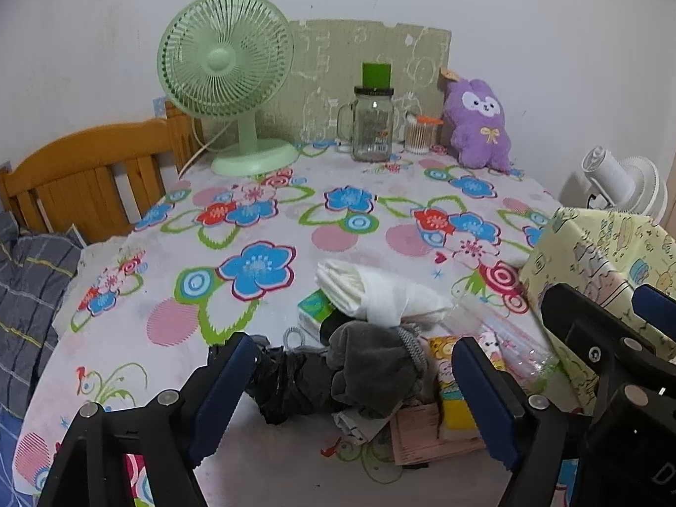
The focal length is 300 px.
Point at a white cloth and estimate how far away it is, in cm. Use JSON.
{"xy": [371, 294], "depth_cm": 17.3}
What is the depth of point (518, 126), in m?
0.641
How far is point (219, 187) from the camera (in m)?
0.460
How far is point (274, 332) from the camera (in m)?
0.238
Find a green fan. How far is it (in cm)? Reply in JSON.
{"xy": [225, 52], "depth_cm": 32.7}
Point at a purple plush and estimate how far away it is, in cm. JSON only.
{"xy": [481, 138], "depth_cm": 52.2}
